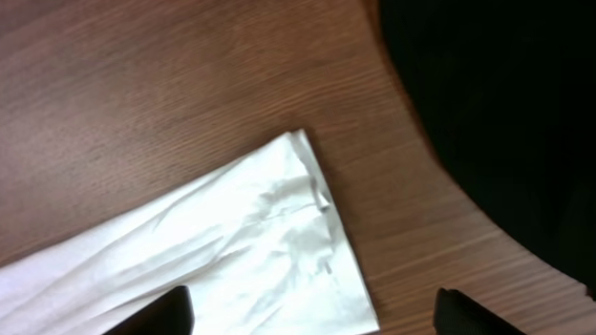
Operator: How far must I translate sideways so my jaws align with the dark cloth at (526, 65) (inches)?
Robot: right 6
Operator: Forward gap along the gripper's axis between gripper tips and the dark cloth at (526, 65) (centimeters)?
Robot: 17
